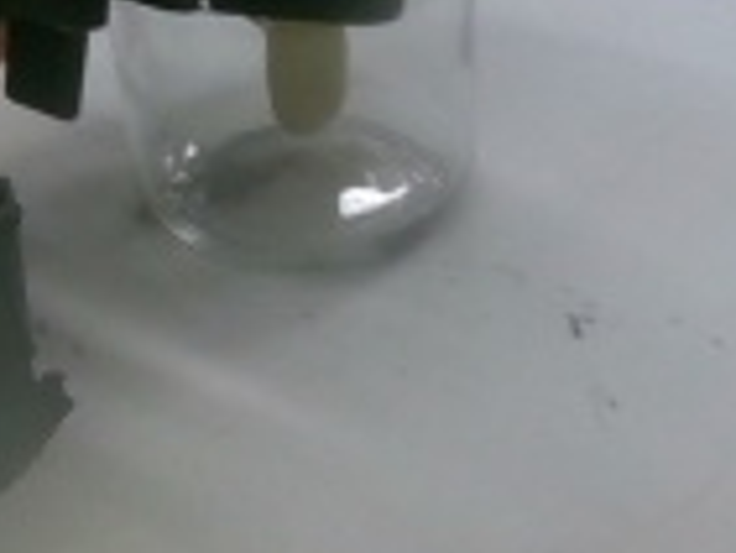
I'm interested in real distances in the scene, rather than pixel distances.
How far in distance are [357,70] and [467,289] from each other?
58mm

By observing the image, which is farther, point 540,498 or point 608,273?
point 608,273

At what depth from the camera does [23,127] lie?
1.078 feet

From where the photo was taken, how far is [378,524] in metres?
0.21

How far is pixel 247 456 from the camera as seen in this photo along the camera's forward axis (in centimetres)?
22.2

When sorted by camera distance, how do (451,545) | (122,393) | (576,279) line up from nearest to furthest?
1. (451,545)
2. (122,393)
3. (576,279)

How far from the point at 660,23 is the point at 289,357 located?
0.642 ft

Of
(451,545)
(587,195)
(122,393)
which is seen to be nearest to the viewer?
(451,545)

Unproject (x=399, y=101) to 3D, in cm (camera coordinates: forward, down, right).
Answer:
(24.5, -3.8, 0.7)

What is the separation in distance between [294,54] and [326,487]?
0.279 ft

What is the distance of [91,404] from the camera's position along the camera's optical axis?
0.24 meters

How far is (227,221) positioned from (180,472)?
6.4 cm

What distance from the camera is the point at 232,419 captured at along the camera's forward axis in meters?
0.23

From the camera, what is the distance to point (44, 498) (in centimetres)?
21.7

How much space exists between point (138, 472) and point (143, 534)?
0.01 m

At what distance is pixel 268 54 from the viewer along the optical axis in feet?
0.75

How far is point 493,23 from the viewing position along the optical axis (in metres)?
0.37

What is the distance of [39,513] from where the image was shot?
21.4 centimetres

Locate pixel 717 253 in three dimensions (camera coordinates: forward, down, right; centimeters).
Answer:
(26.6, -0.6, 8.3)

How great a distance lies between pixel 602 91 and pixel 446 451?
152mm

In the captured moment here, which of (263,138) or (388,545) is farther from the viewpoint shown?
(263,138)

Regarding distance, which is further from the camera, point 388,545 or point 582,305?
point 582,305

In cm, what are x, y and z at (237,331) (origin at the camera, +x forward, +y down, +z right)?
(25.3, 1.1, -2.8)
